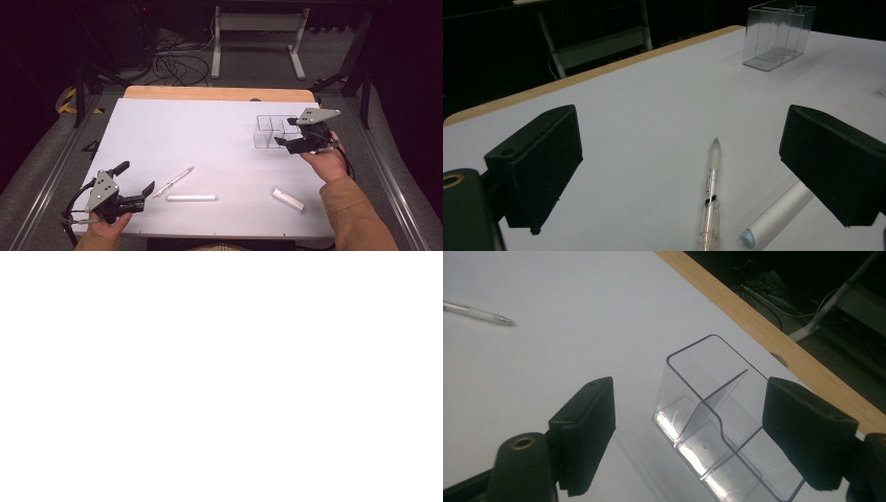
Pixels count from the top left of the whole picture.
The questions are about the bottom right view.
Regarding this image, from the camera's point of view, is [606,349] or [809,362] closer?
[606,349]

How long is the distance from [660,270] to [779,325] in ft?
4.819

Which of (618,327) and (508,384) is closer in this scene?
(508,384)

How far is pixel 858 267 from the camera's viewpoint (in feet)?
4.298

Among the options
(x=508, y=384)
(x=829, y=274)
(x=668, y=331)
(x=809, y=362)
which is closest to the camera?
(x=508, y=384)

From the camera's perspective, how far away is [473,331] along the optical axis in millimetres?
278

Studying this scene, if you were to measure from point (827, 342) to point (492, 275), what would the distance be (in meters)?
1.853

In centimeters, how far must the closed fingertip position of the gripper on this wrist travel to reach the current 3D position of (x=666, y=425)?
13.7

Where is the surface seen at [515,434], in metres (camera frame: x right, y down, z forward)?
(-0.144, 0.056, 0.218)

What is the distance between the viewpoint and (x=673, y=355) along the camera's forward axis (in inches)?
7.00

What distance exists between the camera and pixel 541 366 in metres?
0.267

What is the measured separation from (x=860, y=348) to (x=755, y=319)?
167.0 cm

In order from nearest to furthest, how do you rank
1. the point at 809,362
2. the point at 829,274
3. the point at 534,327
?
the point at 534,327 → the point at 809,362 → the point at 829,274

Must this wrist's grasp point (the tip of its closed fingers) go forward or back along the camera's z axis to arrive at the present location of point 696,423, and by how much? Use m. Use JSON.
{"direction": "forward", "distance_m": 0.071}

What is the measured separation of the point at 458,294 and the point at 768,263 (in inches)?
80.16

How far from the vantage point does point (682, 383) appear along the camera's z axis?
0.170m

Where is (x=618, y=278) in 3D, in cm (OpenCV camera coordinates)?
(-8.2, -17.2, 40.0)

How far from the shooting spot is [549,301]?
333 mm

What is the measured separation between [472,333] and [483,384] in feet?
0.264

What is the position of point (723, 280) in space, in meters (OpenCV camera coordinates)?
(0.457, -0.737, 1.748)

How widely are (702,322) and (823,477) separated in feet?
1.044

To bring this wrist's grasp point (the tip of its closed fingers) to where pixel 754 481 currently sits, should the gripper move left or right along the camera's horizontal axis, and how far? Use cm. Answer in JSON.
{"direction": "right", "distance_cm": 5.3}

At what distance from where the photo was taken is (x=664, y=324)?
352mm

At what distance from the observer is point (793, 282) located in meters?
1.683

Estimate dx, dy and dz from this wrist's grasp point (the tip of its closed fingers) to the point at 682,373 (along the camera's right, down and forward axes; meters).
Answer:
(0.007, -0.010, 0.088)

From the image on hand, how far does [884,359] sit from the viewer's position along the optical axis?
1567 millimetres
